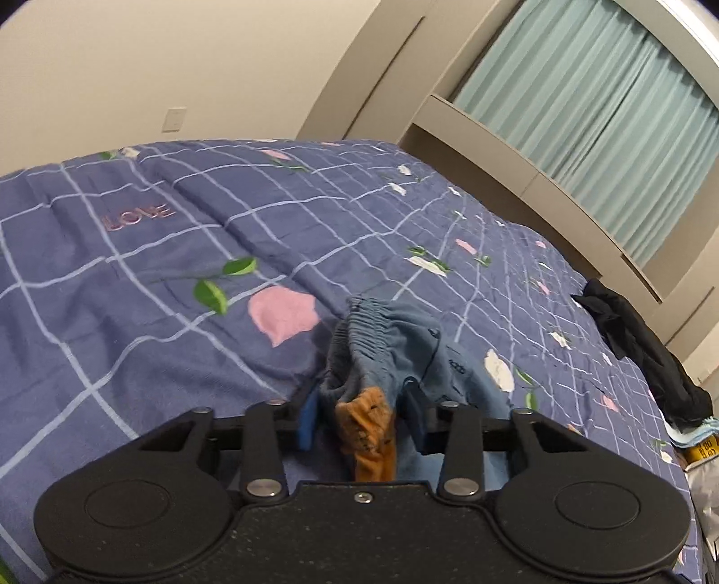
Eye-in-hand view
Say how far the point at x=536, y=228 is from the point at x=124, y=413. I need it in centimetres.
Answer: 192.8
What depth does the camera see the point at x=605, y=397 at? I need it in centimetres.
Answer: 39.5
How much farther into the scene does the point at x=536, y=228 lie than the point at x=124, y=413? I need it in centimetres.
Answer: 154.5
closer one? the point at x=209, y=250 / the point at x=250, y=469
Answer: point at x=250, y=469
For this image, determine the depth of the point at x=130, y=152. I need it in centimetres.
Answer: 24.5
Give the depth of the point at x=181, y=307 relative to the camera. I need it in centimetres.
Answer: 15.8
